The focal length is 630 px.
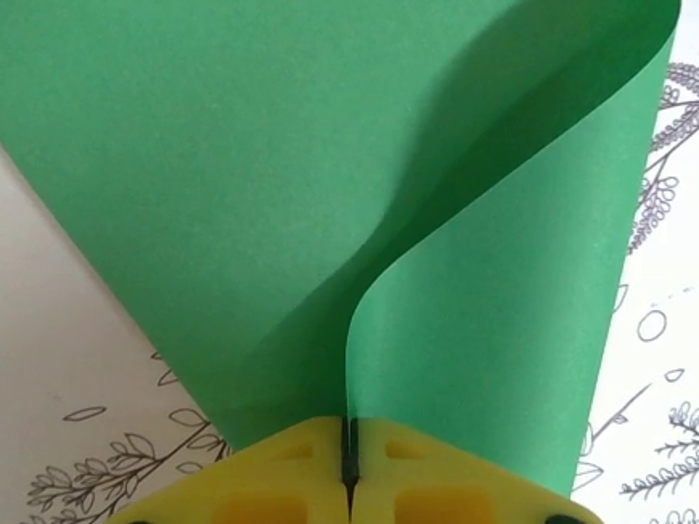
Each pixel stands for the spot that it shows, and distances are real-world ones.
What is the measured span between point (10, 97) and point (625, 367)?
4.37 inches

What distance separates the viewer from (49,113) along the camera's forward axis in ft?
0.268

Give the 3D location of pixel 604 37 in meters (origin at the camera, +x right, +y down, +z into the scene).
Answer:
(0.040, -0.035, 0.097)

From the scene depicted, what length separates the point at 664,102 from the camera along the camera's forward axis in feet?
0.354

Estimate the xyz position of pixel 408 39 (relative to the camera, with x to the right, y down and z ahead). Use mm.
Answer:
(9, -33, 92)

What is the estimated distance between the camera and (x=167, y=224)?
0.291 feet

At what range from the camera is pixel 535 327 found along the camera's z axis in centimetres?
10.0

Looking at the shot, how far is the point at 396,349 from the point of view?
0.318ft

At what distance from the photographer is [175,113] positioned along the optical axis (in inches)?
3.37

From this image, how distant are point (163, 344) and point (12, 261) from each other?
0.024 m

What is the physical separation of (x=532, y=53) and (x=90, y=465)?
0.303 feet

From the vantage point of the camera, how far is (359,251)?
96 millimetres

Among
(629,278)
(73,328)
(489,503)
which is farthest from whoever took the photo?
(629,278)

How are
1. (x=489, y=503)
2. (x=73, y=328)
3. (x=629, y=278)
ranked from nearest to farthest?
(x=489, y=503) → (x=73, y=328) → (x=629, y=278)

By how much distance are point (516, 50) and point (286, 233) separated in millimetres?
45

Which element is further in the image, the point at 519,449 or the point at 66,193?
the point at 519,449

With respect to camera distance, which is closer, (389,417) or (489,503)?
(489,503)

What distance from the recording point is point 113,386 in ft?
0.307

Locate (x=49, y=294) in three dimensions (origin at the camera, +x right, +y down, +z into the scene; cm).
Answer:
(-4.3, 0.5, 8.8)

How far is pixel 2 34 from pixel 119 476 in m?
0.066

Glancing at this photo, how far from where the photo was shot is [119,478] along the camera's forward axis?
0.318ft

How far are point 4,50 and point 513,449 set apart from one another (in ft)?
0.314
